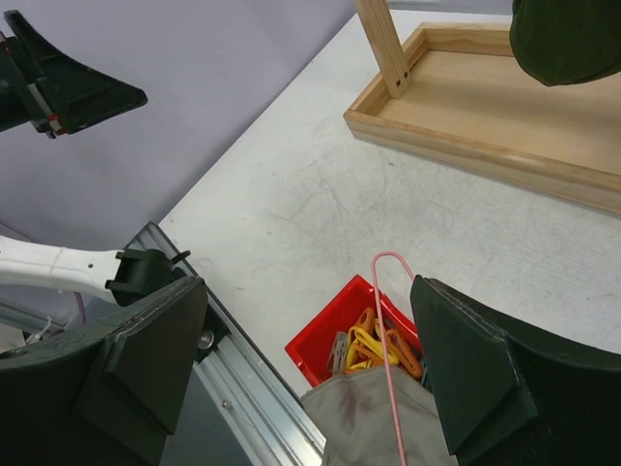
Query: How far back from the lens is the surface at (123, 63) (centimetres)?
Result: 67 cm
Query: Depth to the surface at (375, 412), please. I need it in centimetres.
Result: 35 cm
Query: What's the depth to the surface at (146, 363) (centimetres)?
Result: 10 cm
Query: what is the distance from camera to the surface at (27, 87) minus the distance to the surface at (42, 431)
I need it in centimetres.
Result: 26 cm
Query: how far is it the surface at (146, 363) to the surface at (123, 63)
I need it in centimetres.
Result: 72 cm
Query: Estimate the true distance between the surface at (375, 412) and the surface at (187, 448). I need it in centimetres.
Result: 30 cm
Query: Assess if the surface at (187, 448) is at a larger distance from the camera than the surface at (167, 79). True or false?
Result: False
